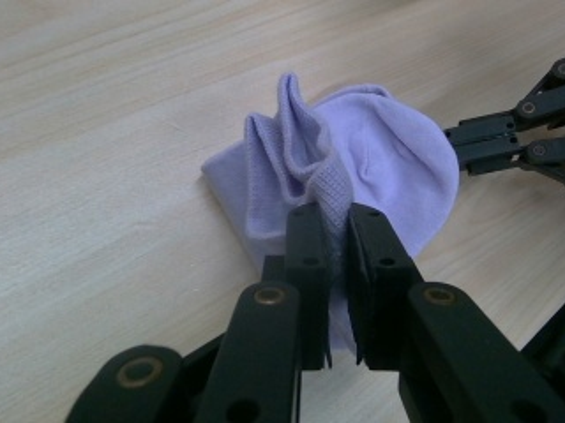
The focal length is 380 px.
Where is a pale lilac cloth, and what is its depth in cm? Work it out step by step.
Location: (361, 164)
Endpoints: (205, 175), (455, 158)
Size in pixels = √((455 - 205)² + (175 - 158)²) = 251 px
Actual size ≈ 11.0 cm
Depth = focal length × actual size / size in pixels = 380 × 11.0 / 251 = 16.7 cm
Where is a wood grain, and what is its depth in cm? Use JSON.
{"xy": [89, 94], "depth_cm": 15.2}
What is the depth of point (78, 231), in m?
0.142
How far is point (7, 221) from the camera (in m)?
0.135
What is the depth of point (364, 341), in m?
0.076
